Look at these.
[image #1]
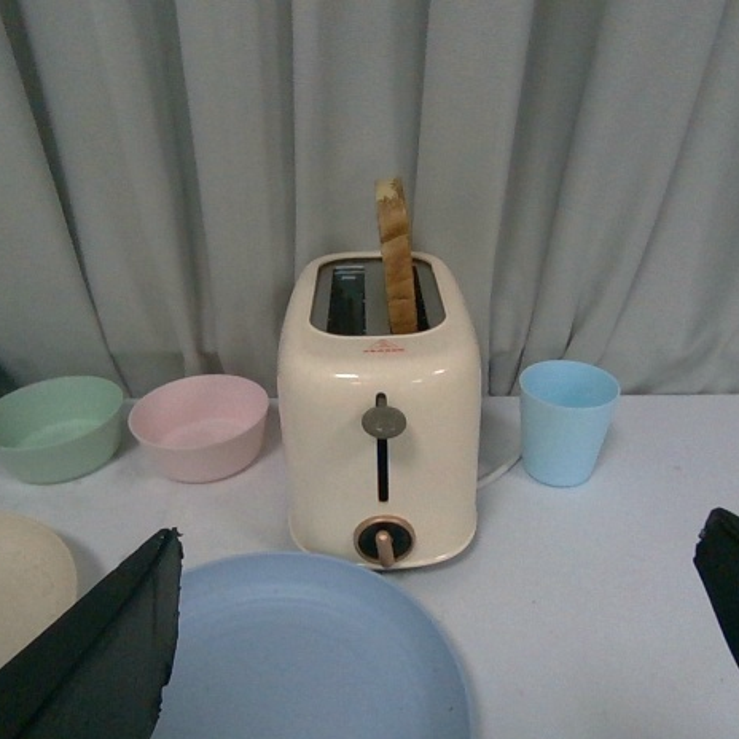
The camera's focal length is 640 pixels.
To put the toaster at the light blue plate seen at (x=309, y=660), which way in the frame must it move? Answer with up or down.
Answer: down
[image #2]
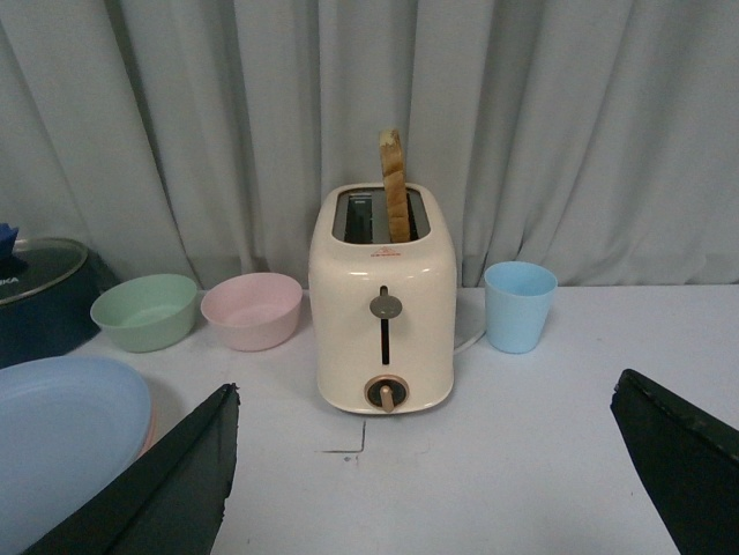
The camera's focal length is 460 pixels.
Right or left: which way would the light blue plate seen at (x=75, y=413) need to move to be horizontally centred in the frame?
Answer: right
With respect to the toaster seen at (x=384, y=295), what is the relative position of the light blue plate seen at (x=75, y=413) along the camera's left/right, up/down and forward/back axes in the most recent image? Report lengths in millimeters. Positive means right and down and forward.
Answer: -298, 117, 85
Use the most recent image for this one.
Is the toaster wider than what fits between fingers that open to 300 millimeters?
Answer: No.
